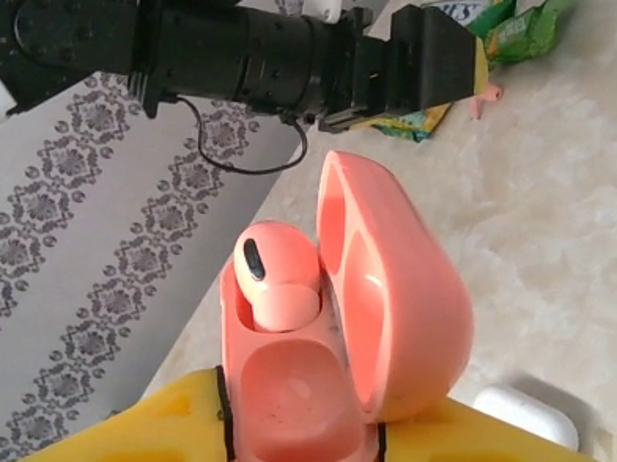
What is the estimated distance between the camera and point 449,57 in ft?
1.14

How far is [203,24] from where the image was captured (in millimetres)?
327

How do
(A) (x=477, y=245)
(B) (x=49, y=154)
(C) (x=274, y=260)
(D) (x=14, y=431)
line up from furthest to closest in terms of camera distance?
(D) (x=14, y=431) → (B) (x=49, y=154) → (A) (x=477, y=245) → (C) (x=274, y=260)

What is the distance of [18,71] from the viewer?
0.30 m

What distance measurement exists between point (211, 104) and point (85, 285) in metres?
0.26

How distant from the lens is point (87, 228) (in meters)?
0.72

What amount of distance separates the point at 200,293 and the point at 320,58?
49.5cm

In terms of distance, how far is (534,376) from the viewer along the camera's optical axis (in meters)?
0.33

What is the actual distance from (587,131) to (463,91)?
89 mm

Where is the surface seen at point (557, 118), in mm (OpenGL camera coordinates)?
(166, 75, -408)

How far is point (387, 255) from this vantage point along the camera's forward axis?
0.08 metres

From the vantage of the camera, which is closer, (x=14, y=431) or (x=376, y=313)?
(x=376, y=313)

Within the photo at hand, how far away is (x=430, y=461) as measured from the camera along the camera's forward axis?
7.0cm

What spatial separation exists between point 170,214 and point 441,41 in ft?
1.58

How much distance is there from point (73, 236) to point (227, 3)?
18.15 inches

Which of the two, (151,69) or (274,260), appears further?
(151,69)

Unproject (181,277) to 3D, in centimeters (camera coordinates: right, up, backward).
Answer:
(-15.8, -5.7, -77.8)

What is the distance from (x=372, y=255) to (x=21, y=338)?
73.4 centimetres

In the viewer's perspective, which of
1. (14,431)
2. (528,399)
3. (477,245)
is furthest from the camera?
(14,431)

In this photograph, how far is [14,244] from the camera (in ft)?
2.27

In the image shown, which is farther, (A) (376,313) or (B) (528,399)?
(B) (528,399)

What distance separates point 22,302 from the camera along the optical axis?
712 millimetres

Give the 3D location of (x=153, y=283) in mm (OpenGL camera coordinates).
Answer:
(-190, -64, -765)
